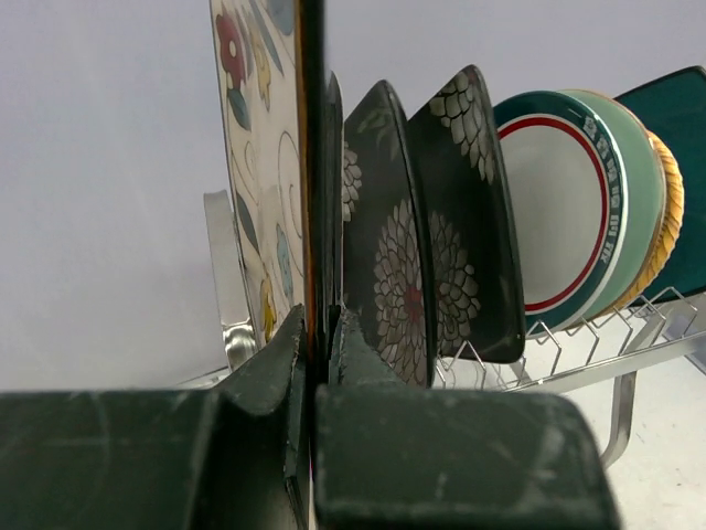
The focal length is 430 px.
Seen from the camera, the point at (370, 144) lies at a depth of thirty centimetres.
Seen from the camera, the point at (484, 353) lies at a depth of twenty-nine centimetres.
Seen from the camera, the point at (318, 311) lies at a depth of eleven centimetres.
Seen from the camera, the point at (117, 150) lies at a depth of forty-three centimetres.
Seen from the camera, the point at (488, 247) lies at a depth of twenty-nine centimetres.
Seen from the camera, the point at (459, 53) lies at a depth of fifty centimetres.
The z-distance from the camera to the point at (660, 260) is thirty centimetres.
